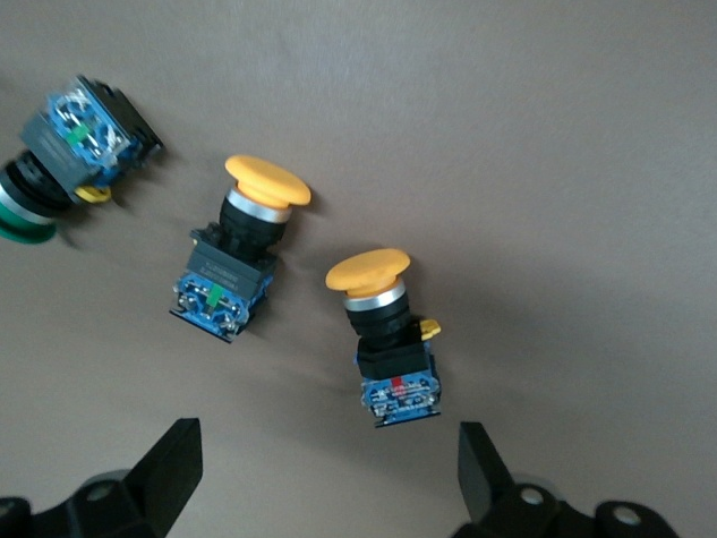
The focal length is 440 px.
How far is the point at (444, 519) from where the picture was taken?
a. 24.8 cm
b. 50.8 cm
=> a. 24.8 cm
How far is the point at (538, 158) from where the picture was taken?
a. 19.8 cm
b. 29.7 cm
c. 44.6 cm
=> a. 19.8 cm
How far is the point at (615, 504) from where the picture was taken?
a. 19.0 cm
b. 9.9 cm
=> b. 9.9 cm
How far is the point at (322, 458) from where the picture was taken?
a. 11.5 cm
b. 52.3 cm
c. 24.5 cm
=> c. 24.5 cm
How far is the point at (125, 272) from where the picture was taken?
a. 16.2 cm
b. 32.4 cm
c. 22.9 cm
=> c. 22.9 cm
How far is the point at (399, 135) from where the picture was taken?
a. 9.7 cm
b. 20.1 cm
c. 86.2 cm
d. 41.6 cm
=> b. 20.1 cm
